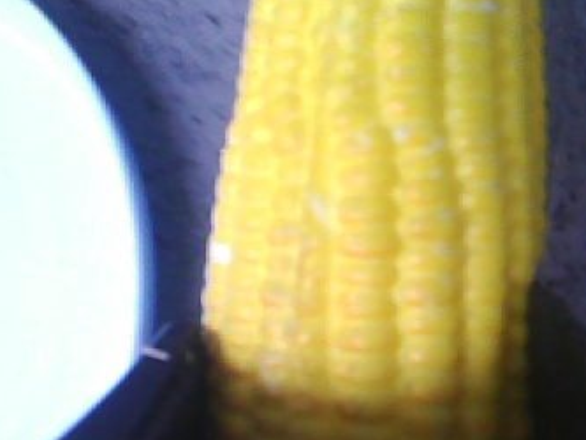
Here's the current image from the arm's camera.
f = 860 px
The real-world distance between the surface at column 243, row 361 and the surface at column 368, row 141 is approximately 0.03 m.
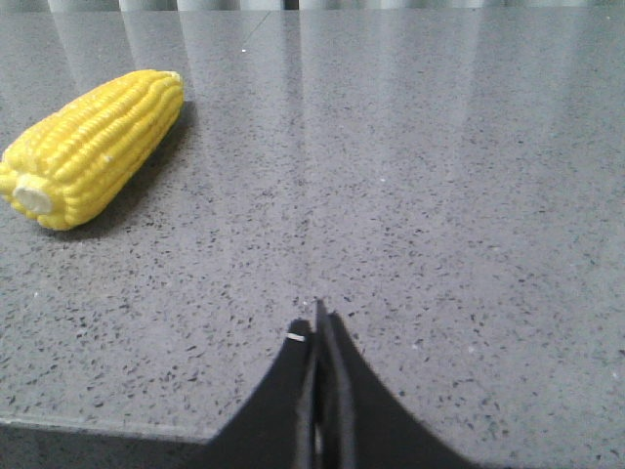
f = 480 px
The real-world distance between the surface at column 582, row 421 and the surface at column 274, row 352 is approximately 0.10 m.
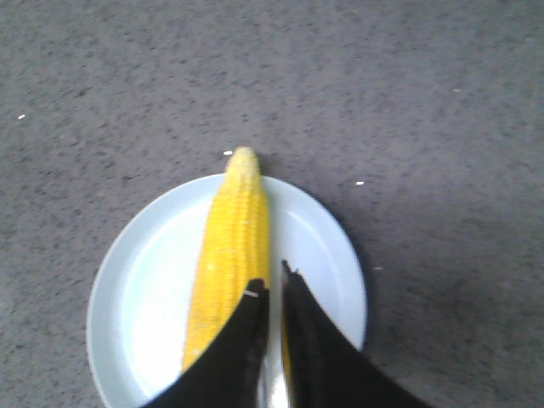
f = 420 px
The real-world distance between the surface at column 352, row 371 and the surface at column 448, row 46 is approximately 0.32 m.
